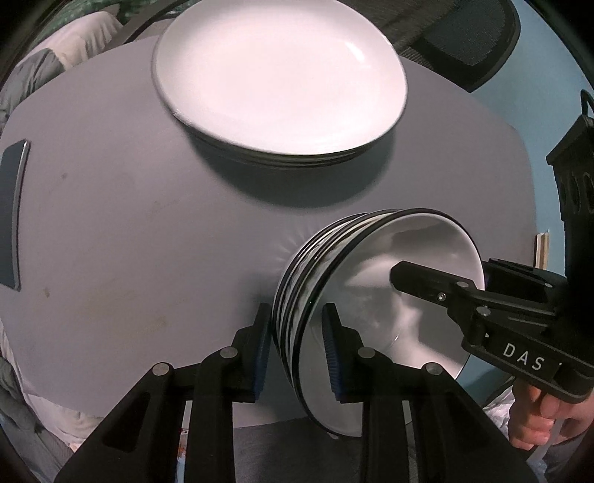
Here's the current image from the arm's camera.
For the spot at (251, 252) and the spot at (459, 309), how much farther from the camera is the first, in m? A rough figure will do.
Roughly 0.08m
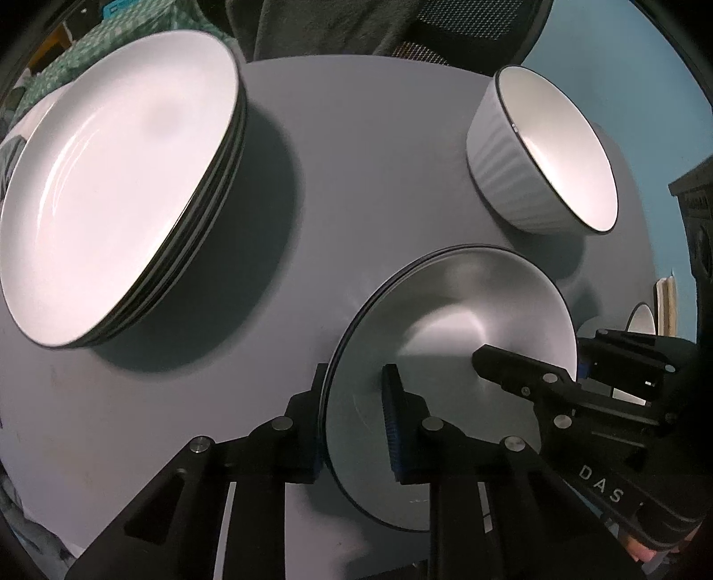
For the spot at (474, 372) and the spot at (493, 448), how much farther from the camera is the first, in m? A rough figure will do.
Roughly 0.08m
